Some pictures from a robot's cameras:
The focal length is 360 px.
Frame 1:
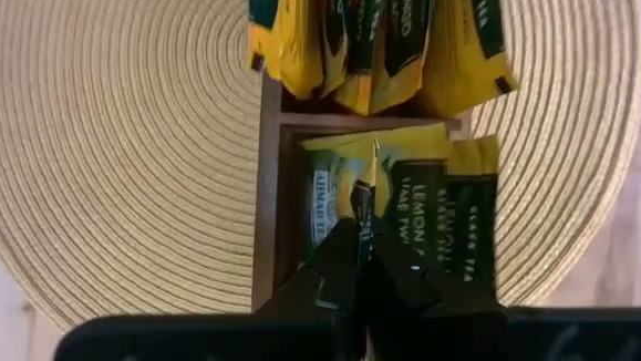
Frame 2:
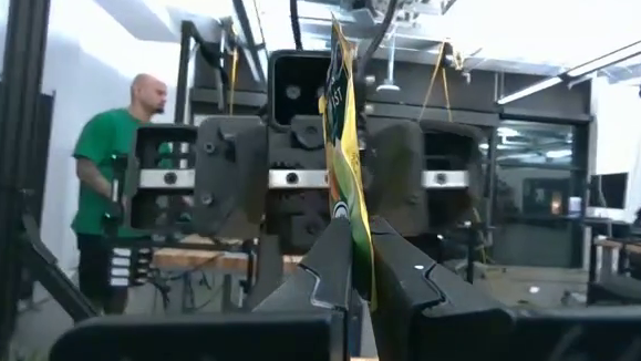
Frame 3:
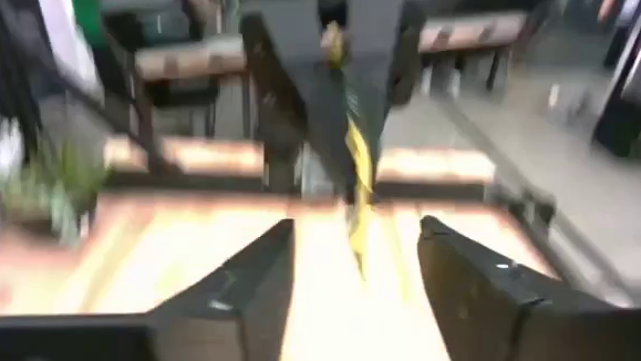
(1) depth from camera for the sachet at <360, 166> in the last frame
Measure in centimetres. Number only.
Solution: 11
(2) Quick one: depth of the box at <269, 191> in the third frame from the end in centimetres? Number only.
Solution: 13
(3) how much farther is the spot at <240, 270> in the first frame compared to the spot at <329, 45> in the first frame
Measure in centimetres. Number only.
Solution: 7
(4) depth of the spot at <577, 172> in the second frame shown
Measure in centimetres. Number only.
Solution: 477
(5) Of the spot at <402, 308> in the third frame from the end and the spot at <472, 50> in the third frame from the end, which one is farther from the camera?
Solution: spot at <472, 50> in the third frame from the end
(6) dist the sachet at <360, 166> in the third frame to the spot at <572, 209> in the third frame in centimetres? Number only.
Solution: 259
